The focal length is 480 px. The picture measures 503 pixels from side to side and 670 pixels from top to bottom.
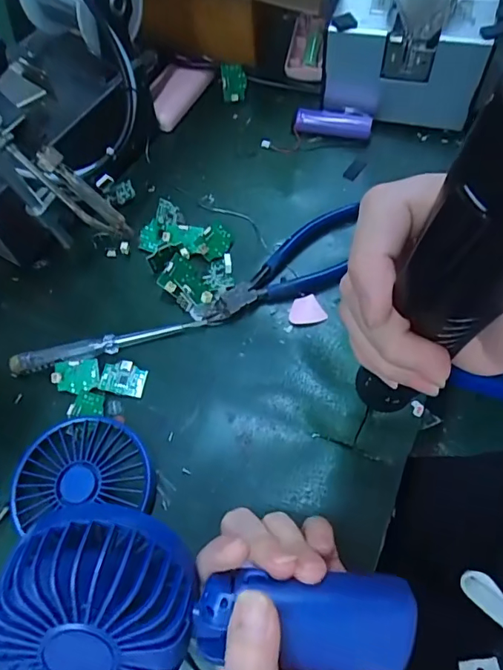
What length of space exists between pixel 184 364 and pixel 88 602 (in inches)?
6.81

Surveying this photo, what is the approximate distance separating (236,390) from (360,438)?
0.289 feet

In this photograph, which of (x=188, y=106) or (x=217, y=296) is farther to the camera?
(x=188, y=106)

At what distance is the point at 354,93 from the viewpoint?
415 mm

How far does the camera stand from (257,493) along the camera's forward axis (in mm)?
300

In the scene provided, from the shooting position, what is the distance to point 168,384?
33.8 cm

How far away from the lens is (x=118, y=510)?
21.7 centimetres

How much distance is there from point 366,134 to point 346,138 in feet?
0.058

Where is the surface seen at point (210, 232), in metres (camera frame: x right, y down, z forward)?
(-0.032, -0.080, 0.377)

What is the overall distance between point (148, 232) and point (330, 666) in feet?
1.032

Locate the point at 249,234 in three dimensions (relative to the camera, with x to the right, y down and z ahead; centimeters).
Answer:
(-0.2, -8.1, 39.1)

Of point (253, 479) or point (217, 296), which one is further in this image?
point (217, 296)

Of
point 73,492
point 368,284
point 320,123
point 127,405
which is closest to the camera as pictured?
point 368,284

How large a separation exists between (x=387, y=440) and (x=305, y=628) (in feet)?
0.432

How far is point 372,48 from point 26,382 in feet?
1.190

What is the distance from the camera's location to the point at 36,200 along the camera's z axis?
34.3cm

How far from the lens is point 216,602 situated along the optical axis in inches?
8.10

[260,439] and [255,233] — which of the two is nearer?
[260,439]

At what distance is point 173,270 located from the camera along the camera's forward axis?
0.359 meters

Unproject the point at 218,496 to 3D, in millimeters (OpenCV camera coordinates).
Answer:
(-21, 101, 301)

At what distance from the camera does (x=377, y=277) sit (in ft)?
0.552

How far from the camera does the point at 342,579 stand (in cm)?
22.0

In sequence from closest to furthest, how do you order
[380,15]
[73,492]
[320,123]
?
[73,492]
[380,15]
[320,123]
